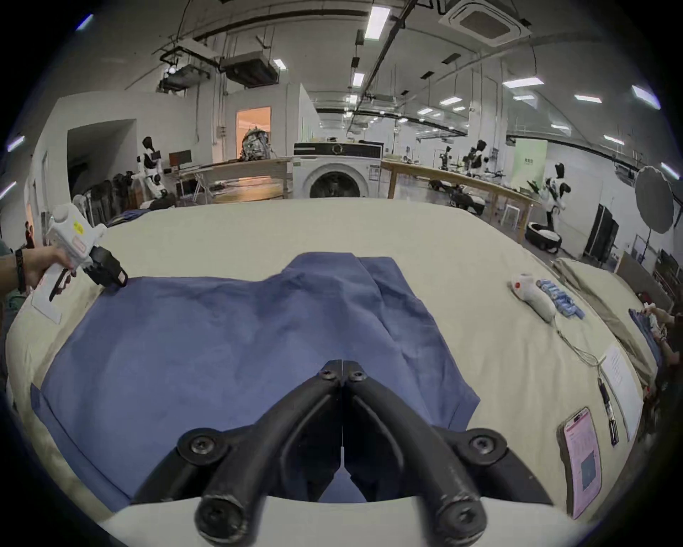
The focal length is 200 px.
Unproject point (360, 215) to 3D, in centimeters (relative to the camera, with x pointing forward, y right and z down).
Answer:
(64.1, 6.3, -18.9)

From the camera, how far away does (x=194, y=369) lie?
17.5 cm

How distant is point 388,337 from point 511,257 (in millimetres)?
519

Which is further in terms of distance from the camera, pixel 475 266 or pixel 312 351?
pixel 475 266

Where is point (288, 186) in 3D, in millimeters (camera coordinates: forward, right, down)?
(1538, -440, -724)

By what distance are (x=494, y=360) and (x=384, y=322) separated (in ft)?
0.522

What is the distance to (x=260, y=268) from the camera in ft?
1.157

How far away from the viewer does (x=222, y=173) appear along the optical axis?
126.7cm

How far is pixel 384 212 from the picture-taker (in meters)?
0.695

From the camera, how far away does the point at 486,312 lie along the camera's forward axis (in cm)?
27.0

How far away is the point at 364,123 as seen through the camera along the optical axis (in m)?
6.296

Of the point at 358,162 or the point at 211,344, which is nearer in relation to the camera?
the point at 211,344

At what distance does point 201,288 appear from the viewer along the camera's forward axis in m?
0.269

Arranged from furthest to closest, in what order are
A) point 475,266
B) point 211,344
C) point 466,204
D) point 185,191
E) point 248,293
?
point 185,191 → point 466,204 → point 475,266 → point 248,293 → point 211,344

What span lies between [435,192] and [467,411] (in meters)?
6.649

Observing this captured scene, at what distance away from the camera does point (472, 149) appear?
3.718 m

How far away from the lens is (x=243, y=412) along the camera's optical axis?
0.148 meters

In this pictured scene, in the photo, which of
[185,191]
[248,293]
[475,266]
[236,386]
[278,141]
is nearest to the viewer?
[236,386]

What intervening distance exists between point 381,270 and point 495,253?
1.341 feet

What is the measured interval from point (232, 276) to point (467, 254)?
1.730 feet

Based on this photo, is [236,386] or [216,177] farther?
[216,177]

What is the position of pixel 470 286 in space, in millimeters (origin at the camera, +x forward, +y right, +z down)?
(328, 241, 25)

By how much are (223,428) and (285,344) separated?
0.119m
